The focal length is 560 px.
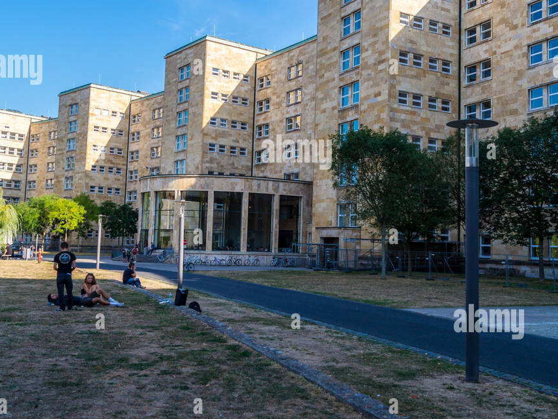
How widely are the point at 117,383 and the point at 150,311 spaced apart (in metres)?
7.75

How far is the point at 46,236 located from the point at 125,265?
3831cm

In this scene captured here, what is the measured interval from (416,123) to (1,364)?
4127cm

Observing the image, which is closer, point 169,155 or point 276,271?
point 276,271

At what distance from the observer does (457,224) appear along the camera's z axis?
40.4 metres

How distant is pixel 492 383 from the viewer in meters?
7.99

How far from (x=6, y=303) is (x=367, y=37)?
38585 mm

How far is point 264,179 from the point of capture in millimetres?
52649

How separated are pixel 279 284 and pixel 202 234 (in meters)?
23.5

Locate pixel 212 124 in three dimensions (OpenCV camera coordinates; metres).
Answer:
(-7.54, -9.66, 63.73)

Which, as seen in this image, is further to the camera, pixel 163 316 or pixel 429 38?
pixel 429 38

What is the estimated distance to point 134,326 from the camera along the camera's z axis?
12.2 metres

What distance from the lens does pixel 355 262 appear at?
4386 centimetres

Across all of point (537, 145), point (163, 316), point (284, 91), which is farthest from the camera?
point (284, 91)

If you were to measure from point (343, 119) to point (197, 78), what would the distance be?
23.0m

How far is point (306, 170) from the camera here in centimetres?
5616

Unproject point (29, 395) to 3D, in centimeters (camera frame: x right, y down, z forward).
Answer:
(-283, 211, 661)

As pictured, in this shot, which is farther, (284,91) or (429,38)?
(284,91)

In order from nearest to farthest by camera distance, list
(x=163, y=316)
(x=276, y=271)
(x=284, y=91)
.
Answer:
1. (x=163, y=316)
2. (x=276, y=271)
3. (x=284, y=91)

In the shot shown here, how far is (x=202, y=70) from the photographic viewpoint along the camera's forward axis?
64126 millimetres

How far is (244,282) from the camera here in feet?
92.3

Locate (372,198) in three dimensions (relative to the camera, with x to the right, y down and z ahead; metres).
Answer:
(5.81, -0.68, 34.78)

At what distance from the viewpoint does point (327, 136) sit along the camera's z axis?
5078cm
